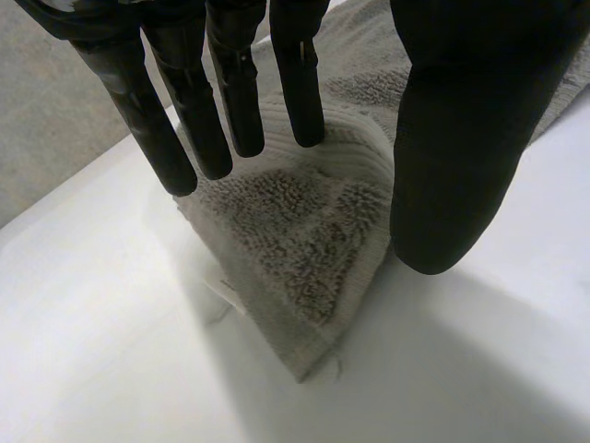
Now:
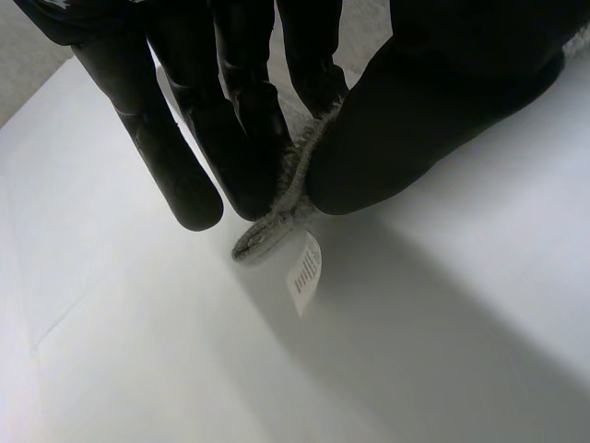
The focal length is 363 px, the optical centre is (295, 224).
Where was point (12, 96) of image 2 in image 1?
[40, 183]
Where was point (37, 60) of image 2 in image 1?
[74, 151]
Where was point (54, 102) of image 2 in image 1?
[76, 189]
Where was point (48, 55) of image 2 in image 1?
[86, 147]
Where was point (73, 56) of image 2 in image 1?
[110, 149]
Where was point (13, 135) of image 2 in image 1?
[26, 220]
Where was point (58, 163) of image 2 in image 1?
[50, 251]
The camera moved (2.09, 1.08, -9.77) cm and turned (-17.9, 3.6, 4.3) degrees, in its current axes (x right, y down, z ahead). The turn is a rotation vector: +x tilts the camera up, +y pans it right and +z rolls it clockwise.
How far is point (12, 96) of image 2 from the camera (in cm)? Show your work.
Same point in image 1: (40, 183)
Lens distortion: small
Corrected for the turn = (40, 183) rotated by (17.9, -3.6, -4.3) degrees = (-27, 78)
Disparity in x = -27 - 12 = -39 px
Pixels from centre = -27 - 295 = -322 px
Depth = (focal length * move right - pixels from centre * move ahead) / disparity = (363 * 2.09 - (-322) * (-9.77)) / (-39) = (758.67 - 3145.94) / (-39) = -2387.27 / (-39) = 61.2 cm
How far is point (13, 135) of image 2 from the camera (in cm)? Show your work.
Same point in image 1: (26, 220)
Lens distortion: small
Corrected for the turn = (26, 220) rotated by (17.9, -3.6, -4.3) degrees = (-29, 123)
Disparity in x = -29 - 13 = -42 px
Pixels from centre = -29 - 295 = -324 px
Depth = (focal length * move right - pixels from centre * move ahead) / disparity = (363 * 2.09 - (-324) * (-9.77)) / (-42) = (758.67 - 3165.48) / (-42) = -2406.81 / (-42) = 57.3 cm
